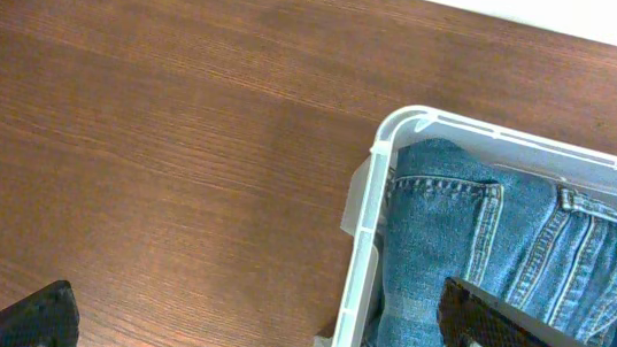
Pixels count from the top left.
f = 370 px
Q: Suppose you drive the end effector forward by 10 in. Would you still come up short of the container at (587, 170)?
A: No.
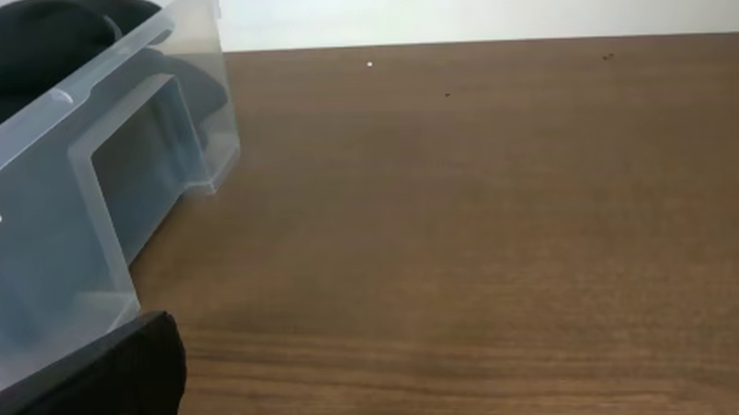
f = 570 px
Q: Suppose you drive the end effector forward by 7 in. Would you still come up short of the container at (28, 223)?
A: No.
